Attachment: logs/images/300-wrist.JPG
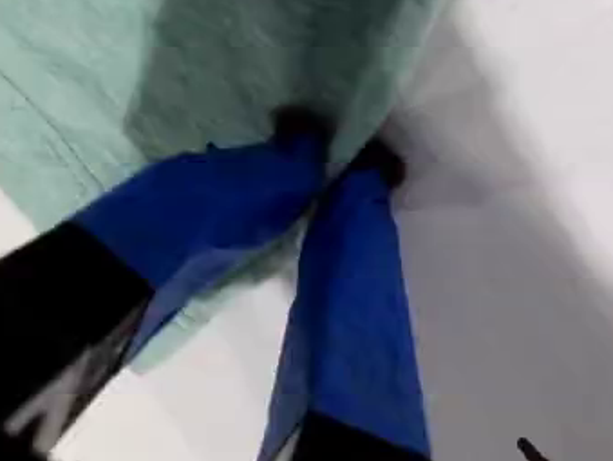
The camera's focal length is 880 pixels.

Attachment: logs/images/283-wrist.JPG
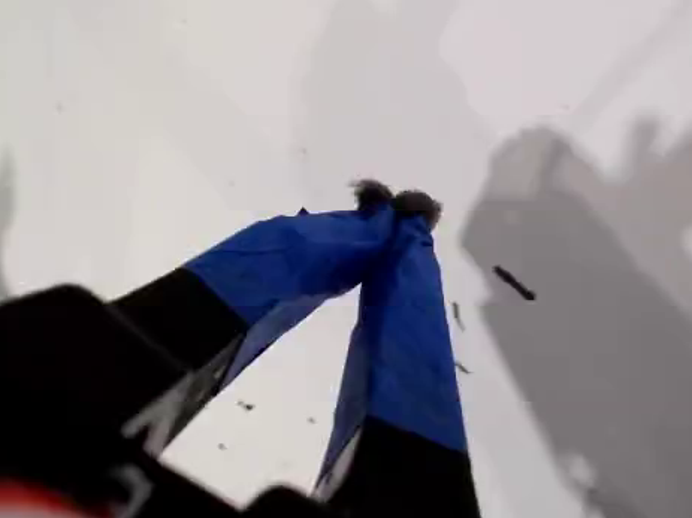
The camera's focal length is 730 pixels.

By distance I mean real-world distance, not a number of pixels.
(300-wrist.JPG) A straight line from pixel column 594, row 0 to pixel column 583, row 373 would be 2 in long.
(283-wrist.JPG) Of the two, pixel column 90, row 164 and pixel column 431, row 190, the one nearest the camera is pixel column 431, row 190.
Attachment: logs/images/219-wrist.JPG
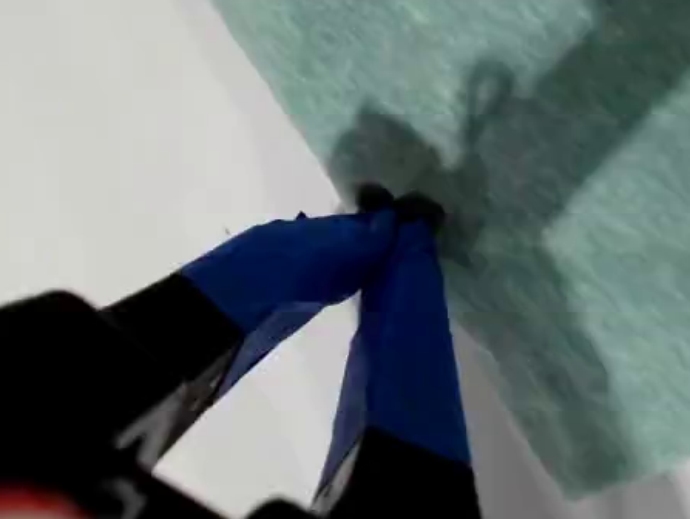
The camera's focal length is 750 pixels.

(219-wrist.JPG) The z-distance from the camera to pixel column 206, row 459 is 9 in.
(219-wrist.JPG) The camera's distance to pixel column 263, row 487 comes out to 9 in.
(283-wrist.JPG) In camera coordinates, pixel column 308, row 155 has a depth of 11 in.
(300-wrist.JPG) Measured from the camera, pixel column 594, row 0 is 4 in away.
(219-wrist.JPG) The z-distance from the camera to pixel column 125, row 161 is 9 in.
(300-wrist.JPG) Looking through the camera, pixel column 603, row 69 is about 4 in away.
